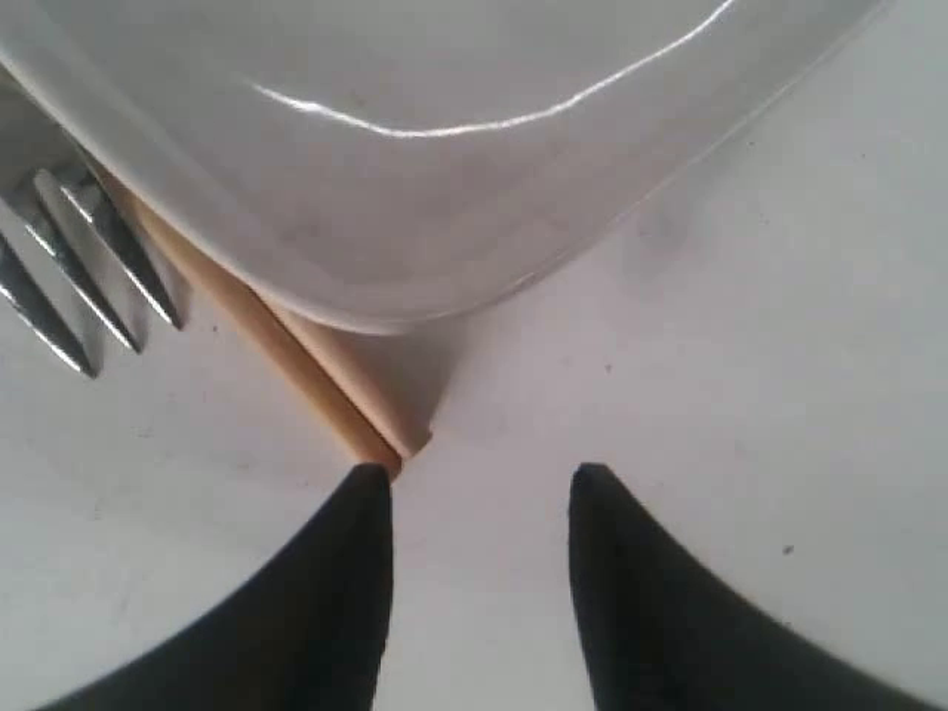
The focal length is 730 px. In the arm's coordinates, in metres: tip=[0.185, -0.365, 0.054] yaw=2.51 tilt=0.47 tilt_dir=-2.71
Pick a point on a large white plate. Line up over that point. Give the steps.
Large white plate: pixel (387, 162)
Going straight down, the gripper lands at: (449, 490)
Error right in the image ≈ -0.014 m
Error up in the image ≈ 0.063 m
Image right, in the arm's axes = (cos(yaw), sin(yaw)) = (cos(2.51), sin(2.51)) = (-0.807, 0.590)
Image up, in the arm's axes = (-sin(yaw), cos(yaw)) = (-0.590, -0.807)
Move = error right · image right + error up · image up = -0.014 · (-0.807, 0.590) + 0.063 · (-0.590, -0.807) = (-0.026, -0.059) m
New position = tip + move = (0.185, -0.365) + (-0.026, -0.059) = (0.159, -0.424) m
Distance to move = √((-0.026)² + (-0.059)²) = 0.064 m
Already lined up (within 0.02 m)? 0.064 ≥ 0.02, so no
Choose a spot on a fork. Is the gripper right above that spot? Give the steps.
Fork: pixel (51, 191)
Going straight down, the gripper lands at: (449, 490)
Error right in the image ≈ -0.071 m
Error up in the image ≈ 0.053 m
Image right, in the arm's axes = (cos(yaw), sin(yaw)) = (cos(2.51), sin(2.51)) = (-0.807, 0.590)
Image up, in the arm's axes = (-sin(yaw), cos(yaw)) = (-0.590, -0.807)
Move = error right · image right + error up · image up = -0.071 · (-0.807, 0.590) + 0.053 · (-0.590, -0.807) = (0.026, -0.085) m
New position = tip + move = (0.185, -0.365) + (0.026, -0.085) = (0.211, -0.450) m
Distance to move = √(0.026² + (-0.085)²) = 0.089 m
Lined up (within 0.02 m)? 0.089 ≥ 0.02, so no
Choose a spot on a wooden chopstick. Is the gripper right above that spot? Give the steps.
Wooden chopstick: pixel (228, 292)
Going straight down, the gripper lands at: (449, 490)
Error right in the image ≈ -0.042 m
Error up in the image ≈ 0.037 m
Image right, in the arm's axes = (cos(yaw), sin(yaw)) = (cos(2.51), sin(2.51)) = (-0.807, 0.590)
Image up, in the arm's axes = (-sin(yaw), cos(yaw)) = (-0.590, -0.807)
Move = error right · image right + error up · image up = -0.042 · (-0.807, 0.590) + 0.037 · (-0.590, -0.807) = (0.012, -0.055) m
New position = tip + move = (0.185, -0.365) + (0.012, -0.055) = (0.197, -0.420) m
Distance to move = √(0.012² + (-0.055)²) = 0.056 m
Lined up (within 0.02 m)? 0.056 ≥ 0.02, so no
